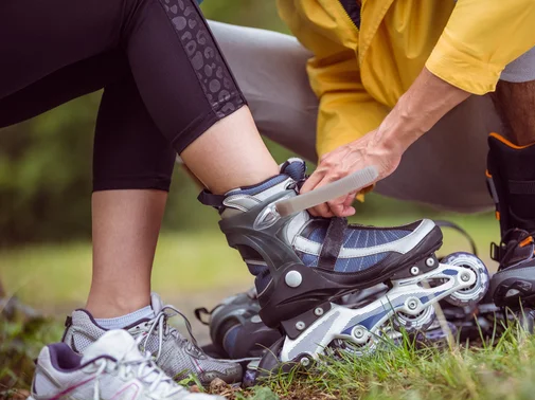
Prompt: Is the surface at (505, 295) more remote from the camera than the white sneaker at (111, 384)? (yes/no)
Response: Yes

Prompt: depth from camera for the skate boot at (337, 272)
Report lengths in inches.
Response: 55.6 in

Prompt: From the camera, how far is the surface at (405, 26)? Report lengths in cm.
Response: 153.4 cm

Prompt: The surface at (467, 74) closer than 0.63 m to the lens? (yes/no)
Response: No

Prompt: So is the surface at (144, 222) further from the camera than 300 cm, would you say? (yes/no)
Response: No

